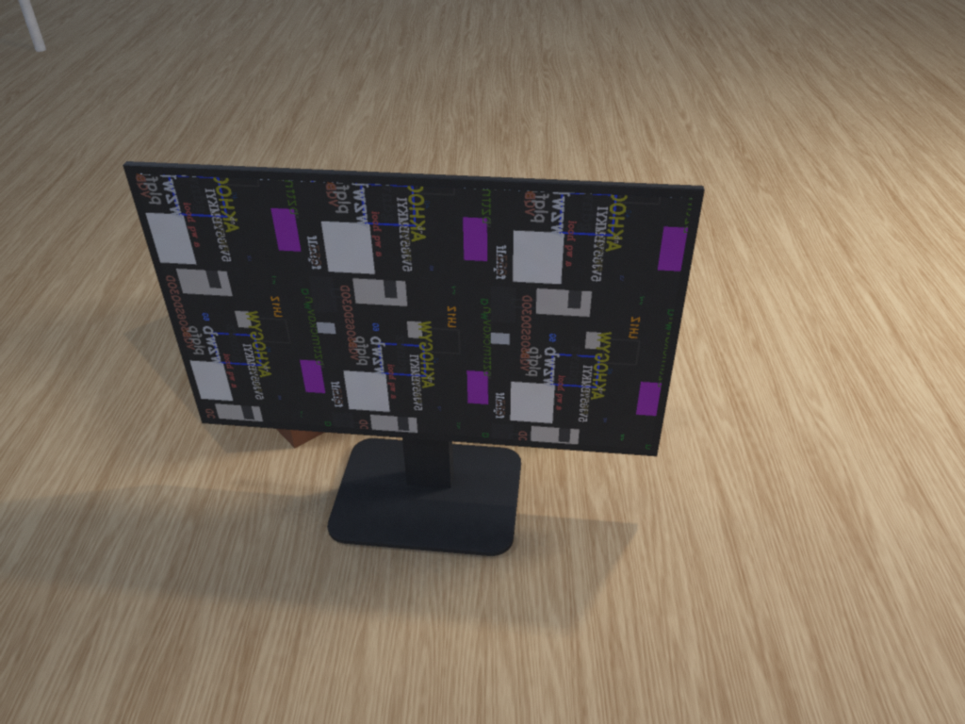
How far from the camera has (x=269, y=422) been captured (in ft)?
3.090

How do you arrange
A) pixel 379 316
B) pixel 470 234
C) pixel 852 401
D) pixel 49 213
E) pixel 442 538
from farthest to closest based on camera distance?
pixel 49 213
pixel 852 401
pixel 442 538
pixel 379 316
pixel 470 234

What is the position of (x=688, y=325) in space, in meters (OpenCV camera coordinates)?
(0.322, -0.057, 1.267)

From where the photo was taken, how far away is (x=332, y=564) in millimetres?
917

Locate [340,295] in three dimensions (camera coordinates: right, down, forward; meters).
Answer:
(-0.143, -0.067, 0.816)

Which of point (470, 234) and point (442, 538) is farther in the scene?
point (442, 538)

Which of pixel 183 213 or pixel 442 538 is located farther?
pixel 442 538

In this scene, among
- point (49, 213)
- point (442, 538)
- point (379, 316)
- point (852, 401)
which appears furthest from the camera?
point (49, 213)

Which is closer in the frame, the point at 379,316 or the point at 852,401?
the point at 379,316

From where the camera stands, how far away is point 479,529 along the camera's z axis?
37.06 inches

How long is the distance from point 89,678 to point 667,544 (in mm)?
629

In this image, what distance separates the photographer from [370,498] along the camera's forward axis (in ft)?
3.216

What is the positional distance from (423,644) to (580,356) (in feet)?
1.109

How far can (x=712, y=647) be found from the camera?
2.728 ft

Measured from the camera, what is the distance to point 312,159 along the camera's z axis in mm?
1751

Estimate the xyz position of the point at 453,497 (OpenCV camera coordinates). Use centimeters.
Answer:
(-3.5, 16.4, 98.0)

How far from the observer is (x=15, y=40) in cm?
242.1

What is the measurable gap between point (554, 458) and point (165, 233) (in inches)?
21.14

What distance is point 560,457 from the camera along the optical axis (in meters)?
1.045

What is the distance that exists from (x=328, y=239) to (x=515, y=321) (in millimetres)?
200

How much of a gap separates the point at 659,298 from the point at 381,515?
420 millimetres

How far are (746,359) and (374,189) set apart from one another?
0.691 meters

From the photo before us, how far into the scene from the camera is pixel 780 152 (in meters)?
1.761
